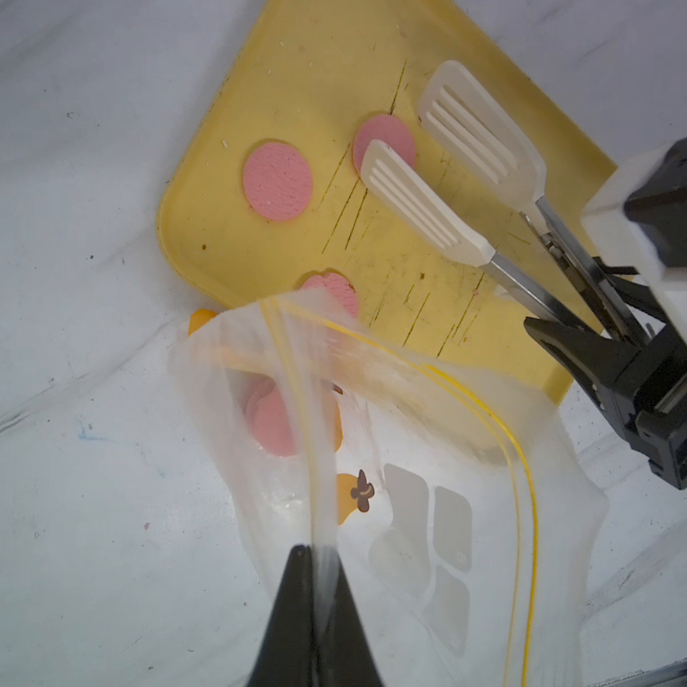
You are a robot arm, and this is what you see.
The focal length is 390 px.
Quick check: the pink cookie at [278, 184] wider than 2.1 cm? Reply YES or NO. YES.
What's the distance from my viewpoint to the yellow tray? About 22.9 cm.
